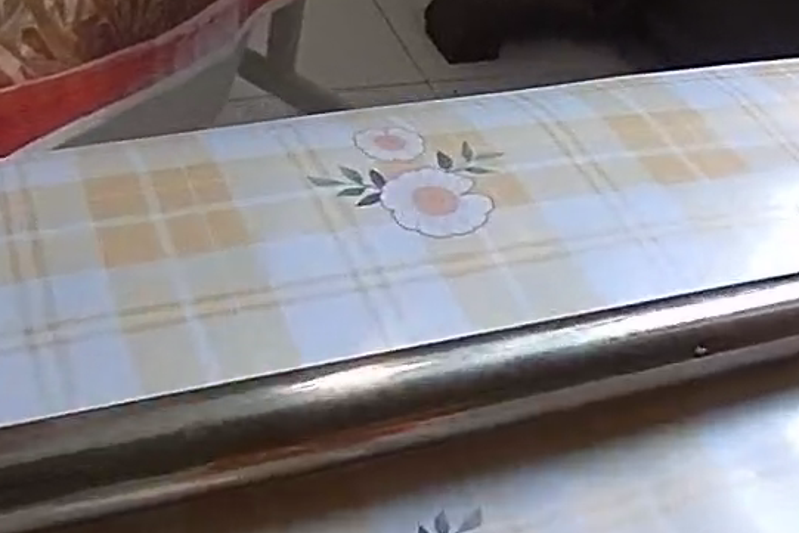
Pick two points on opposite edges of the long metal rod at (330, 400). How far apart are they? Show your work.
Actual span ≈ 2.5 cm
Endpoints: (324, 367), (343, 462)
Span in the image = √((343 − 324)² + (462 − 367)²) = 97 px
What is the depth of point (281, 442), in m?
0.272
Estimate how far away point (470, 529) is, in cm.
29.4
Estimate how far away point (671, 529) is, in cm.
31.1
